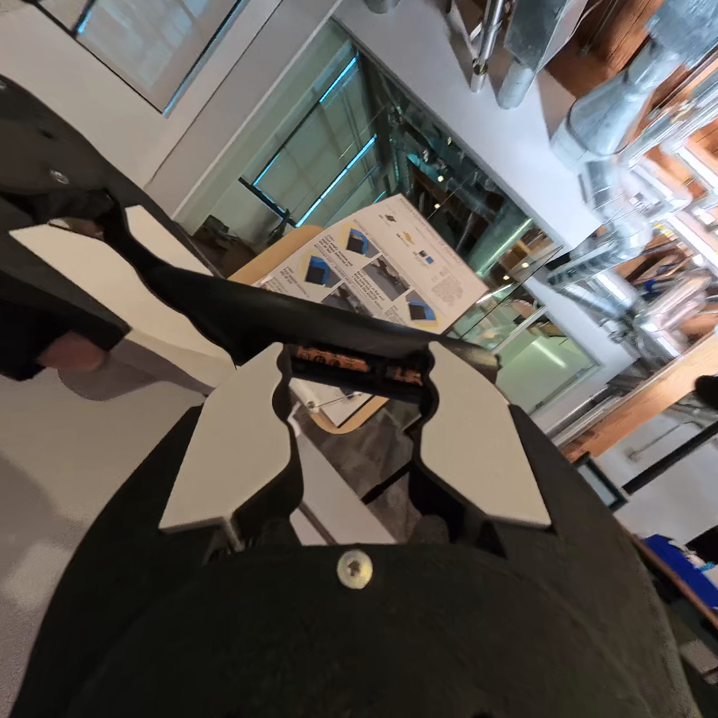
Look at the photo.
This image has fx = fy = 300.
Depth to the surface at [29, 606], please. About 0.222 m.
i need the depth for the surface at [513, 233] Close to 3.914 m.
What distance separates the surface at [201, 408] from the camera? Estimated at 0.090 m.
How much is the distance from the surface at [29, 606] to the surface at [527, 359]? Roughly 4.621 m in a straight line.
